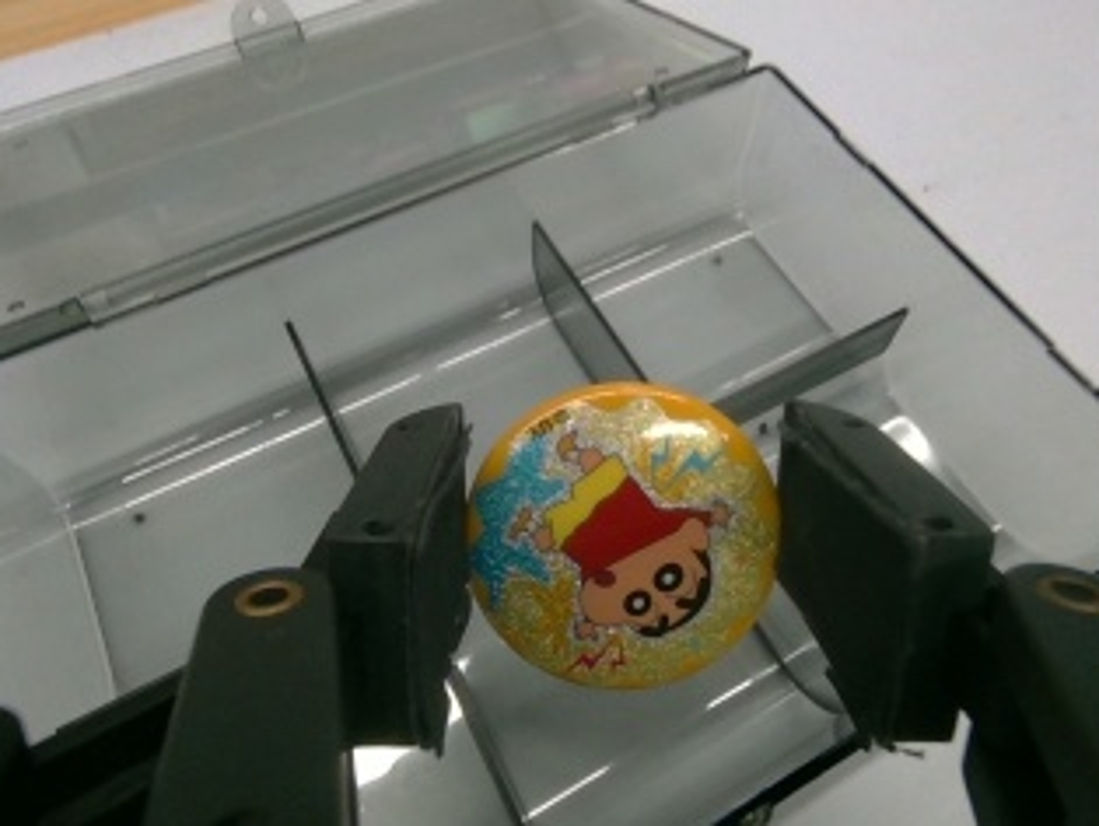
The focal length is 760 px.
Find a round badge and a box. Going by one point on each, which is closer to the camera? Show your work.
Round badge: pixel (624, 498), depth: about 9.1 cm
Box: pixel (295, 225), depth: about 14.9 cm
Comparison: 9.1 < 14.9
Answer: round badge
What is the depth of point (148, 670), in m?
0.150
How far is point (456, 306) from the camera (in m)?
0.183
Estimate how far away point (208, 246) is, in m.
0.146
